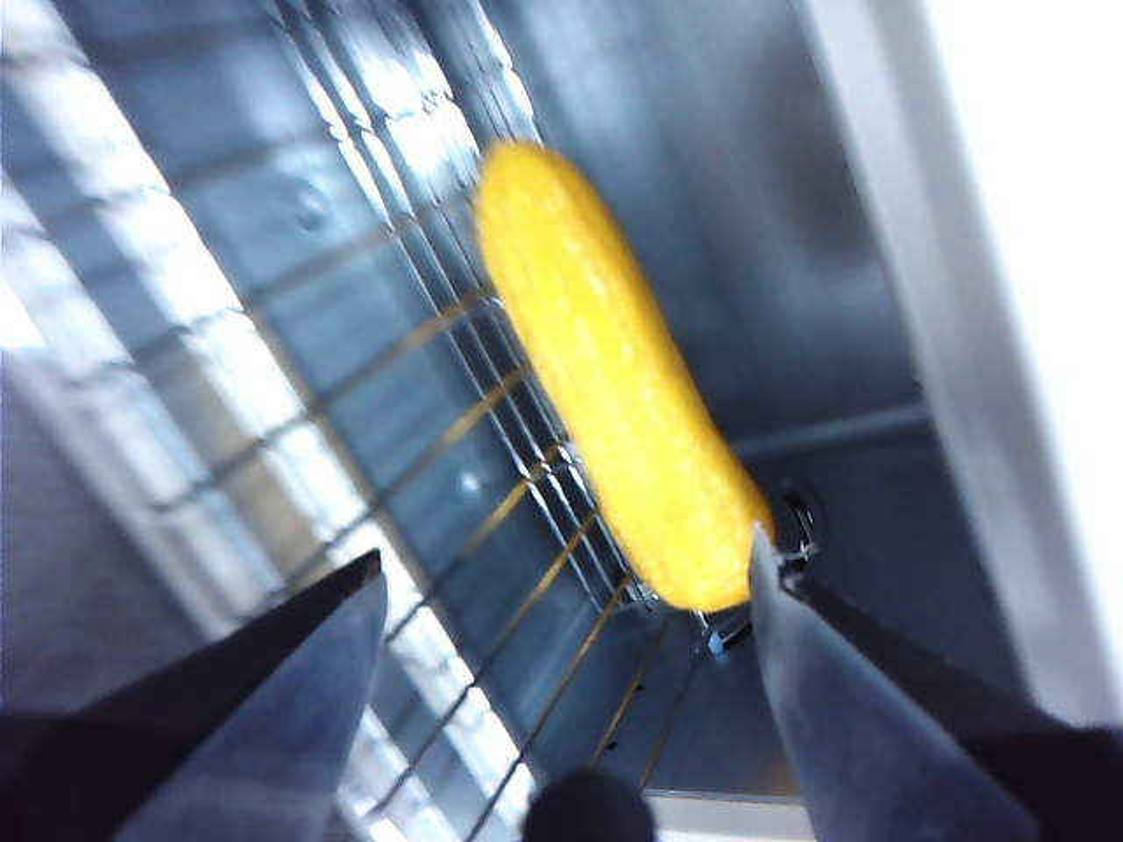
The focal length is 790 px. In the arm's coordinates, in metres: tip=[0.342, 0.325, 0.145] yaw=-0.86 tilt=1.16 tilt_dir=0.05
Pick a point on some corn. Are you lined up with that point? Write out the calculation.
Corn: pixel (615, 402)
Where the gripper would land if lowered vertically: (143, 641)
Offset right in the image ≈ 0.045 m
Offset up in the image ≈ 0.056 m
Image right, in the arm's axes = (cos(yaw), sin(yaw)) = (cos(-0.86), sin(-0.86)) = (0.652, -0.758)
Image up, in the arm's axes = (-sin(yaw), cos(yaw)) = (0.758, 0.652)
Move = offset right * image right + offset up * image up = 0.045 * (0.652, -0.758) + 0.056 * (0.758, 0.652) = (0.072, 0.002) m
Goal = tip + move = (0.342, 0.325) + (0.072, 0.002) = (0.414, 0.327) m
Distance to move = sqrt(0.072^2 + 0.002^2) = 0.072 m
Lined up (within 0.02 m)? 0.072 >= 0.02, so no
